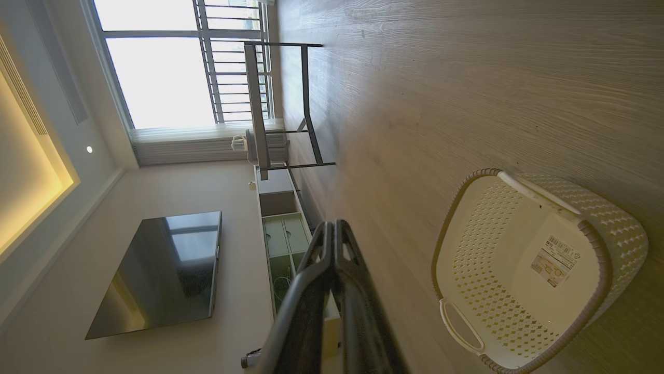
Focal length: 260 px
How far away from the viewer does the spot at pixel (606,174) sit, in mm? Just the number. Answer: 350
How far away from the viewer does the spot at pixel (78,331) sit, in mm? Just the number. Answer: 1464
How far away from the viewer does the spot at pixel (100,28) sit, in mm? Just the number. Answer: 2668
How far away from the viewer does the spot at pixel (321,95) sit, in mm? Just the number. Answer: 1753
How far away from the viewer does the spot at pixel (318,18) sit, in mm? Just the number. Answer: 1649
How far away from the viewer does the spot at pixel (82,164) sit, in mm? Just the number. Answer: 2571
